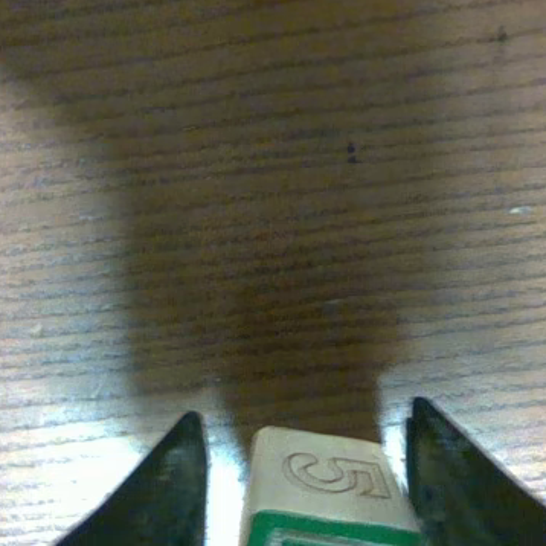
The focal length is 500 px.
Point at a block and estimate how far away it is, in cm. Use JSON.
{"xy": [327, 501], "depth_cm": 8.0}
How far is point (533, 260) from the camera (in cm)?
10.9
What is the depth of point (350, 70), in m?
0.102
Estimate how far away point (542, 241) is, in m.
0.108
